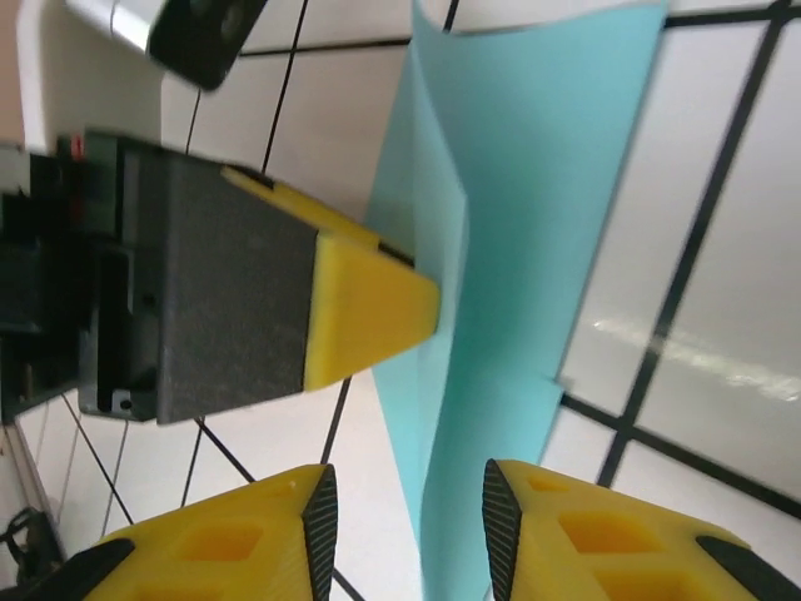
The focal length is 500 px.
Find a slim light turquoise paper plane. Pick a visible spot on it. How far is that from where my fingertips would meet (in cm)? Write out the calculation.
Where the fingertips would meet: at (411, 488), depth ~ 9.3 cm
Slim light turquoise paper plane: at (513, 122), depth ~ 15.2 cm
Forward = object depth - fingertip depth = 15.2 - 9.3 = 5.9 cm
Right of the fingertips ~ 3.3 cm
Down from the fingertips ~ -9.1 cm
Distance = sqrt(forward**2 + right**2 + down**2) = sqrt(5.9**2 + 3.3**2 + (-9.1)**2) = 11.3 cm
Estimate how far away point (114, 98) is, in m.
0.13
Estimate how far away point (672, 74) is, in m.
0.12
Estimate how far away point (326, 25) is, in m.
0.22
